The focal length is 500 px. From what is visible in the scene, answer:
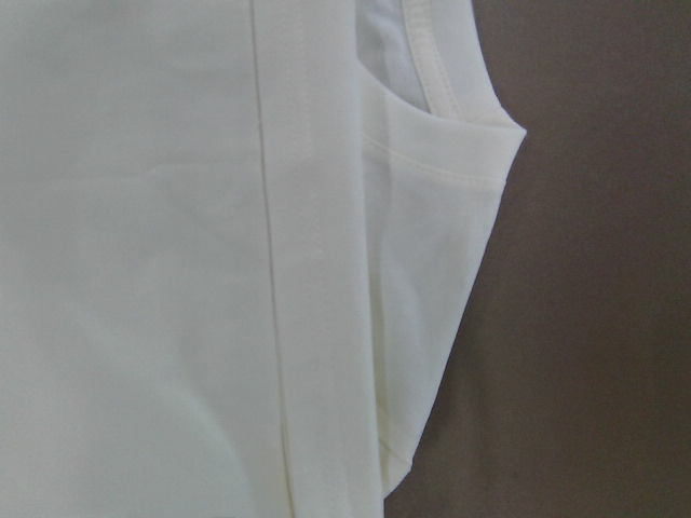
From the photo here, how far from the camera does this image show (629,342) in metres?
0.203

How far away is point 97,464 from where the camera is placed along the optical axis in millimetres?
184

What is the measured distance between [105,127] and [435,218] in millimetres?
132

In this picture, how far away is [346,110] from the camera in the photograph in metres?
0.195

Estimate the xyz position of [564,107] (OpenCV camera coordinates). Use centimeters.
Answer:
(8.9, -6.1, 20.4)

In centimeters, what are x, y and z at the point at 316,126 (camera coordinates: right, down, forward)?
(-1.2, -5.1, 19.4)

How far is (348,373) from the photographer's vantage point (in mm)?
189

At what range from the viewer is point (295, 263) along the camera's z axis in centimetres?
19.2

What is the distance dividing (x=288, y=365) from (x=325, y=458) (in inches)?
1.45

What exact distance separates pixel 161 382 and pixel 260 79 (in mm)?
122

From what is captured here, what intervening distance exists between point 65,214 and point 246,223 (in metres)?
0.068

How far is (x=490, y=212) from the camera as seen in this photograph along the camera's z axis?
0.196 meters

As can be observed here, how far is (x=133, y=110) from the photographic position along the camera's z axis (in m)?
0.191

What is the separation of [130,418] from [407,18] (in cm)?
18.6

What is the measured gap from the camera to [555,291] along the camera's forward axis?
20.2 centimetres

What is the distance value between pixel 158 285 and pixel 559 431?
0.551 feet

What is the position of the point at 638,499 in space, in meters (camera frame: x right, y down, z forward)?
(0.118, 0.098, 0.201)

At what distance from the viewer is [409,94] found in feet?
0.642
